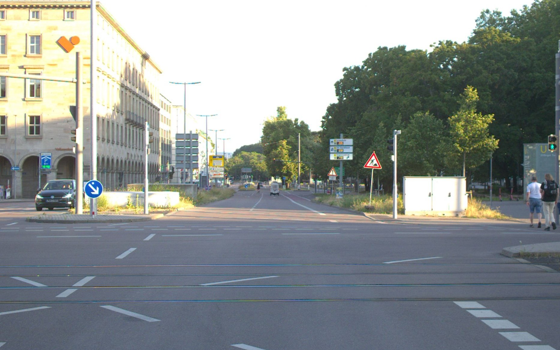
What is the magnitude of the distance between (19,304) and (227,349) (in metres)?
3.70

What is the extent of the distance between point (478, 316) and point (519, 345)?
1756mm

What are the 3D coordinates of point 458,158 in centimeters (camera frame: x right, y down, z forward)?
(856, -81, 4938)

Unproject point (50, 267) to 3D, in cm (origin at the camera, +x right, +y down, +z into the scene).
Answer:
(-356, 143, 1595)

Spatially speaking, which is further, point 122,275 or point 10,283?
point 122,275

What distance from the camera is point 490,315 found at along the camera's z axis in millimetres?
10511

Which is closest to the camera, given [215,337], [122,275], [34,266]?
[215,337]

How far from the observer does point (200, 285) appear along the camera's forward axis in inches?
522

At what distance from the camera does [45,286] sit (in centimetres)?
1313

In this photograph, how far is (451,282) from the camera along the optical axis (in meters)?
13.7

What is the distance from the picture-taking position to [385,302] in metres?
11.5

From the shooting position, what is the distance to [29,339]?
8.92m

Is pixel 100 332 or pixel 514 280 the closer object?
pixel 100 332

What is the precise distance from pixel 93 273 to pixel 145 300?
3.44 metres

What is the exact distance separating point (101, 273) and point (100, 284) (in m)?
1.53

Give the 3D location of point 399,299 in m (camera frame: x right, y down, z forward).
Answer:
(1.38, 1.43, 11.86)

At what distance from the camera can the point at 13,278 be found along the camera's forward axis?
46.5ft

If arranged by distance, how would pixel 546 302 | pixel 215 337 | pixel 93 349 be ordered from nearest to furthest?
pixel 93 349 < pixel 215 337 < pixel 546 302

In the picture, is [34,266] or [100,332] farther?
[34,266]

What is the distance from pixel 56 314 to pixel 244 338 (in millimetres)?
2456

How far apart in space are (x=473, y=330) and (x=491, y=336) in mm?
357

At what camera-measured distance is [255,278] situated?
565 inches

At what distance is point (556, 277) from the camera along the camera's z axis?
14585 mm
